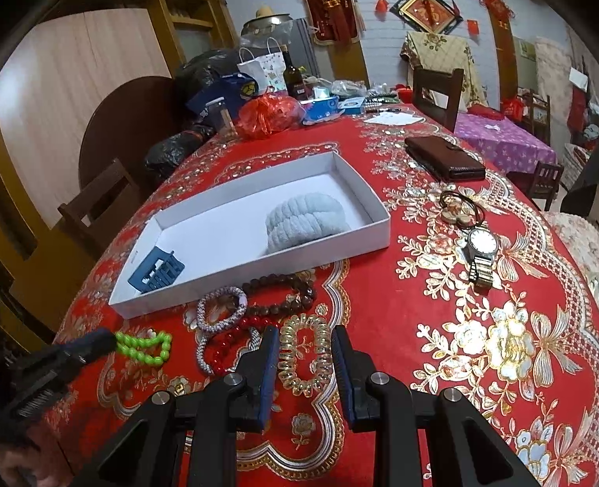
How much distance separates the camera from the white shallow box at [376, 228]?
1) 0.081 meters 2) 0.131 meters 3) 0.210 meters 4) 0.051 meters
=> 3
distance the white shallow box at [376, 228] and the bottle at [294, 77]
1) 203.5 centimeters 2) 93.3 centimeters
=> 2
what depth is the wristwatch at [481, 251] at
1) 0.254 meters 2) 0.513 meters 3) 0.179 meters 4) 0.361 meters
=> 3
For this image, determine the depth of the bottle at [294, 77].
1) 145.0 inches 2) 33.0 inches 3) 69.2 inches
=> 2
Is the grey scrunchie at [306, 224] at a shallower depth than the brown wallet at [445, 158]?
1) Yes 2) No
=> 1
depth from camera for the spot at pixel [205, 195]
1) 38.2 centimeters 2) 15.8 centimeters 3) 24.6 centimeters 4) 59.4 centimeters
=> 1
